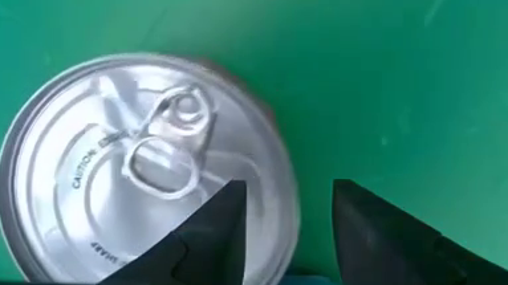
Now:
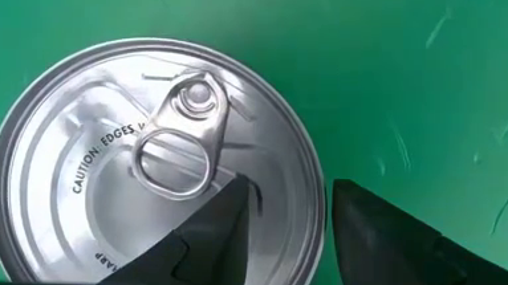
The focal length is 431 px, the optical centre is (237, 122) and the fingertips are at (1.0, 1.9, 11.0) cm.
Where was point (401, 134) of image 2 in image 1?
[401, 109]
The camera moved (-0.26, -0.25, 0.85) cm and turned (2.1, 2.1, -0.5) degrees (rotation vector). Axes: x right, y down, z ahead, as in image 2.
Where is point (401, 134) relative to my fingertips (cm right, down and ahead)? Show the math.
In image 1: (401, 109)
Lens distortion: small
Without the rotation = (401, 109) rotated by (-2.1, -2.1, 0.5) degrees = (383, 126)
Parallax in x = 383 - 401 = -18 px
Pixels from centre = 383 - 237 = 146 px
Depth = (focal length * move right - pixels from centre * move ahead) / parallax = (431 * (-0.26) - 146 * 0.85) / (-18) = (-112.06 - 124.1) / (-18) = -236.16 / (-18) = 13.1 cm
Right of the camera = (x - centre x) * depth / focal length = (401 - 237) * 13.1 / 431 = 5.0 cm
Down from the camera = (y - centre y) * depth / focal length = (134 - 122) * 13.1 / 431 = 0.4 cm
Offset = (right, down, depth) - fingertips = (5.0, 0.4, 13.1) - (1.0, 1.9, 11.0) = (4.0, -1.5, 2.1) cm
Between the fingers? no
